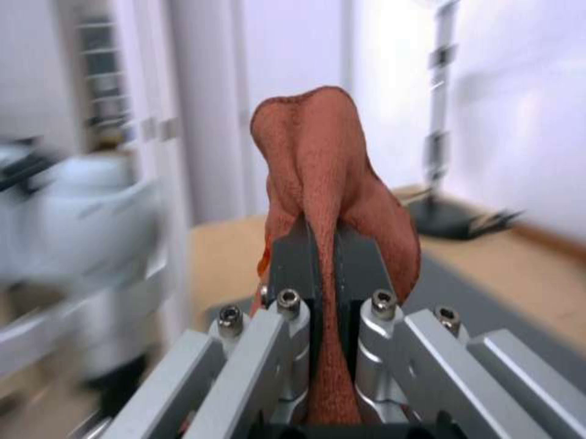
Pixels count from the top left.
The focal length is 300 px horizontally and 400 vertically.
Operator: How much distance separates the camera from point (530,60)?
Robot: About 72 centimetres
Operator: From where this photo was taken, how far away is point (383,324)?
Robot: About 8 centimetres
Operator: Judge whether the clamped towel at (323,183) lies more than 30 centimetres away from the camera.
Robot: Nope
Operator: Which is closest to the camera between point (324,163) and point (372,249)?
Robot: Point (372,249)
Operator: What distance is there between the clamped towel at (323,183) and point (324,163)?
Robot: About 1 centimetre
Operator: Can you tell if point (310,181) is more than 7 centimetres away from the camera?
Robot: Yep
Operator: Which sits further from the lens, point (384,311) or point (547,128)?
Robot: Point (547,128)
